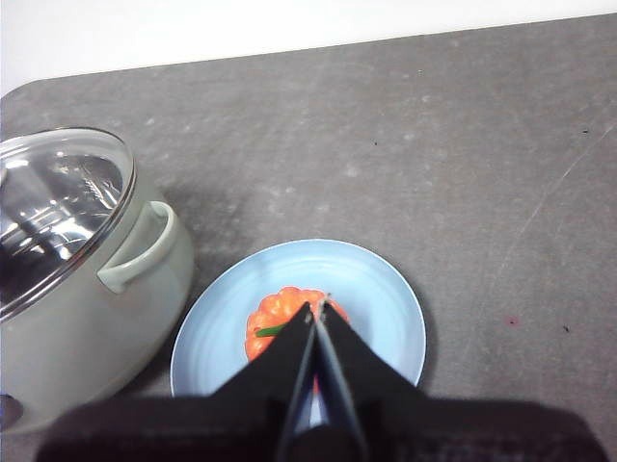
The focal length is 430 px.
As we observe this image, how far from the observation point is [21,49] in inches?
34.48

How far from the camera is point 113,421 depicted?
0.053 meters

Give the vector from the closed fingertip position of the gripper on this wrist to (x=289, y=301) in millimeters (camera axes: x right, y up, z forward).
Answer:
(-20, -28, 187)

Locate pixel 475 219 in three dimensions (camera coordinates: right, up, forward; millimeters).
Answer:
(151, 9, 412)

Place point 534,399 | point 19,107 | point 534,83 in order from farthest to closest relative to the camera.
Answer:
point 19,107 → point 534,83 → point 534,399

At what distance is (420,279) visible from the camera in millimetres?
381

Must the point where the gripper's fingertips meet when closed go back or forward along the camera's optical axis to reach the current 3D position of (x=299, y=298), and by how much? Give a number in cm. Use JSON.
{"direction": "forward", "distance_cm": 18.7}

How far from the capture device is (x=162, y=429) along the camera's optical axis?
2.06 inches

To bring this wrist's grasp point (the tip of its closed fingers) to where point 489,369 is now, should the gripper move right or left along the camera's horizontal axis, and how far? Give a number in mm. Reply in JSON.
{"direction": "right", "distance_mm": 125}

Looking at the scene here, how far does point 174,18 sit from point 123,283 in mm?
630

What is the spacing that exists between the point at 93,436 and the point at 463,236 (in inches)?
15.24

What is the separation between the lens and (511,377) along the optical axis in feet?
1.012

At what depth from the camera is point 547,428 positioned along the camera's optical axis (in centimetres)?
5.4

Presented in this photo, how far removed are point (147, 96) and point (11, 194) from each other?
39.4 cm

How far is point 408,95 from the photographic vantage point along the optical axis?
58.6 centimetres

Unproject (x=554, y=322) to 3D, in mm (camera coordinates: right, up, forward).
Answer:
(179, -70, 329)

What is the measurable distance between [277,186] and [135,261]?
24.2cm

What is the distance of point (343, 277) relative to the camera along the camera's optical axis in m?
0.392

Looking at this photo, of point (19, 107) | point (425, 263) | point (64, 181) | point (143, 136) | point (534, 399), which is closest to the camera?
point (534, 399)

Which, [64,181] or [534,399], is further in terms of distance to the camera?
[64,181]

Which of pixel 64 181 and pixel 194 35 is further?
pixel 194 35

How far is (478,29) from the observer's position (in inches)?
26.52

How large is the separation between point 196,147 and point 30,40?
0.537 meters

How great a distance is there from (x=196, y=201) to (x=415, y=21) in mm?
456

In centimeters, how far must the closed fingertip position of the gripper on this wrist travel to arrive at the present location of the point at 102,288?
22.1

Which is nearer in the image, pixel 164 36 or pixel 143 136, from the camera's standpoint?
pixel 143 136

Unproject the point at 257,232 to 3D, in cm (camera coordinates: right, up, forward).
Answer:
(-6.2, -0.3, 46.4)
